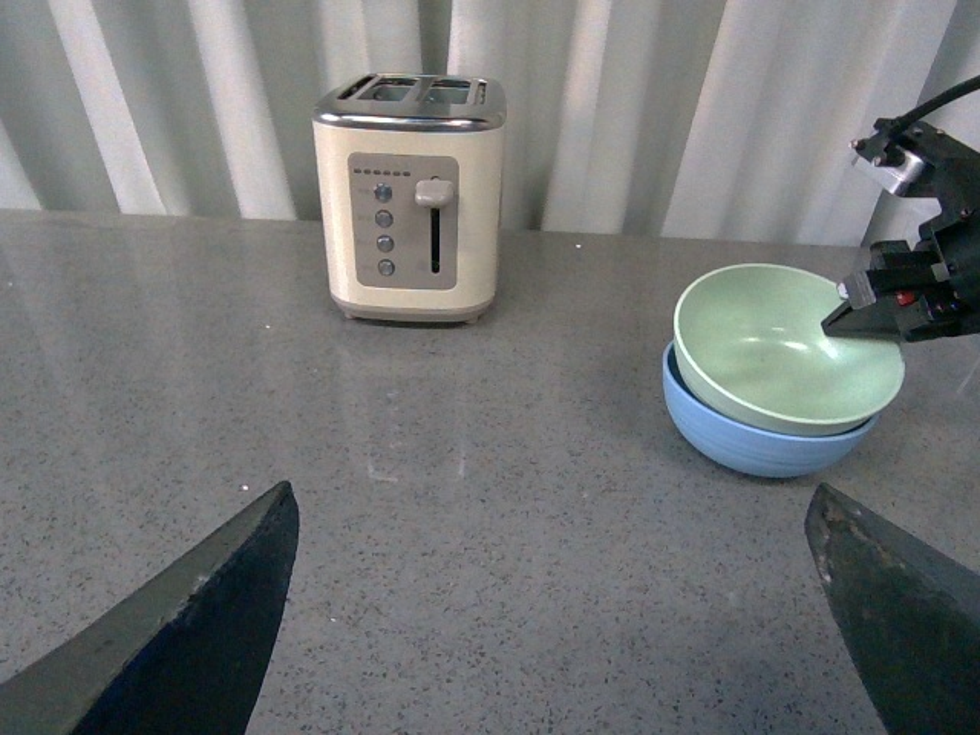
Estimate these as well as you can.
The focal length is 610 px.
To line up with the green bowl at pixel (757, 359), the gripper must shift right.
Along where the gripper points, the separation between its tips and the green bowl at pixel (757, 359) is 31.5 cm.
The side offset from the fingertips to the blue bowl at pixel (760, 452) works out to 15.0 cm right.
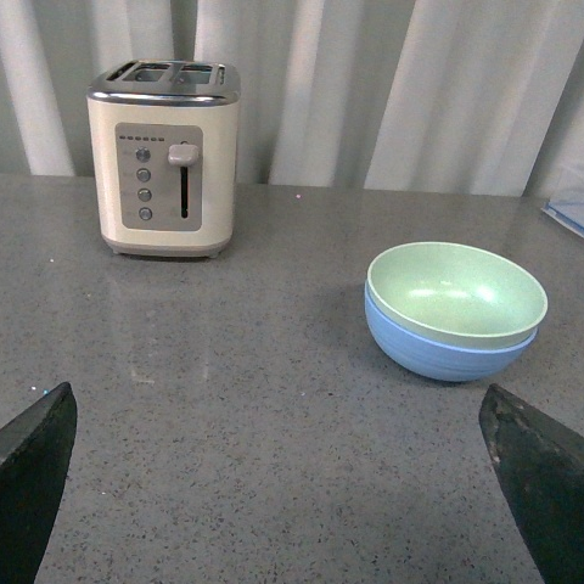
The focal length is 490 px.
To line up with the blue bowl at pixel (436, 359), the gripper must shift right.
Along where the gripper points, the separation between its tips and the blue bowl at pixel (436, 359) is 21.0 cm.
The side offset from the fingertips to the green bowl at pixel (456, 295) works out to 20.3 cm right.
